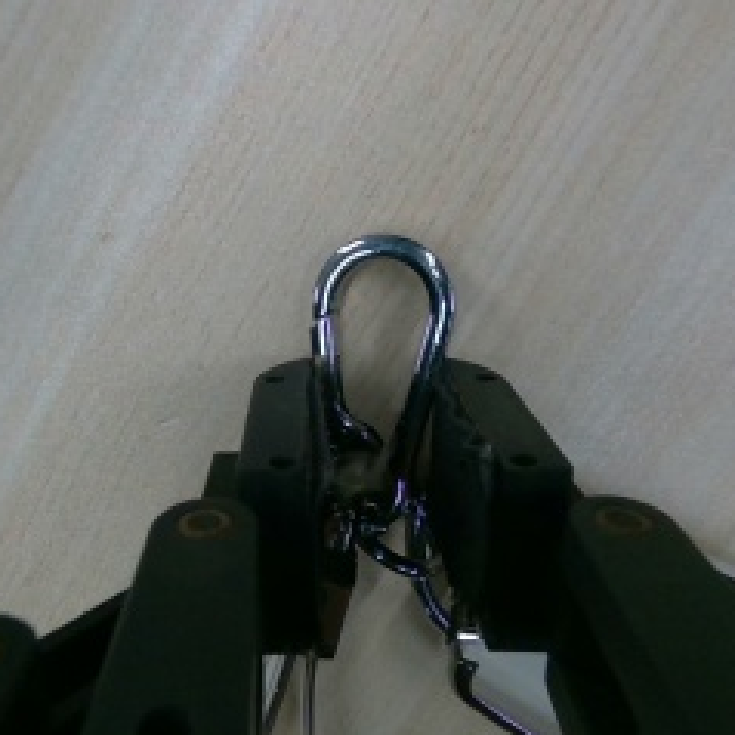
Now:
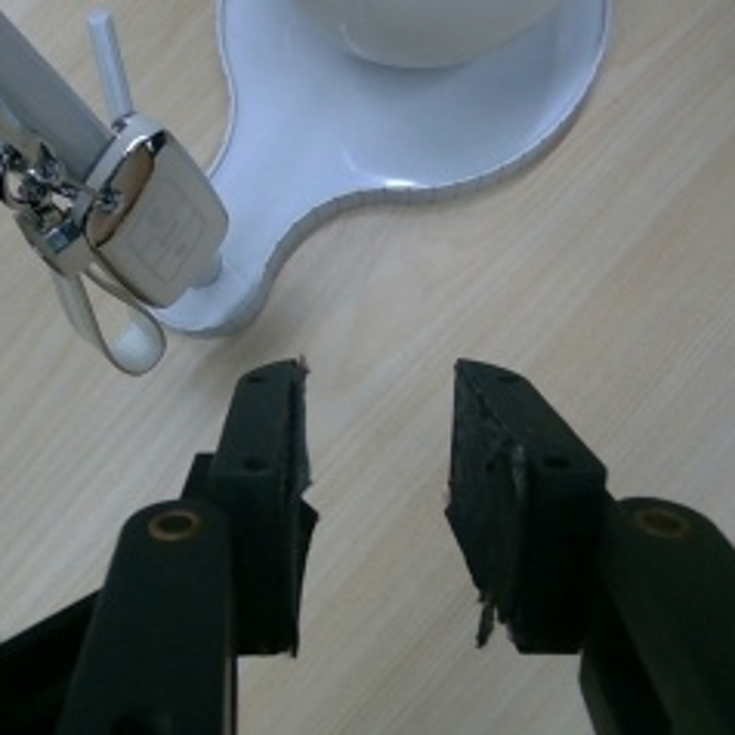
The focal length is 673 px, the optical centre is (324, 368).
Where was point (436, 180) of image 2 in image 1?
out of view
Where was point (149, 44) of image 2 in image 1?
out of view
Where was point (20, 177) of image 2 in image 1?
moved
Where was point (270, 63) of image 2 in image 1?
out of view
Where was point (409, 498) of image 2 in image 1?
[37, 429]
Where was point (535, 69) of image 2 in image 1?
out of view
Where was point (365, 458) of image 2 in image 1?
out of view
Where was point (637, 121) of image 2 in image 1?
out of view
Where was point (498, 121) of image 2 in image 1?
out of view
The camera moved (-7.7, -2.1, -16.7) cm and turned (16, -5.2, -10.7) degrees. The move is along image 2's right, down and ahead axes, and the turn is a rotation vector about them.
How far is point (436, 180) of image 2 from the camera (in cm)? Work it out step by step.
In image 1: out of view, so can't triangulate
Depth ≈ 28.3 cm
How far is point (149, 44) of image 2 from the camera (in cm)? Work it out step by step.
In image 1: out of view, so can't triangulate
Depth ≈ 31.6 cm
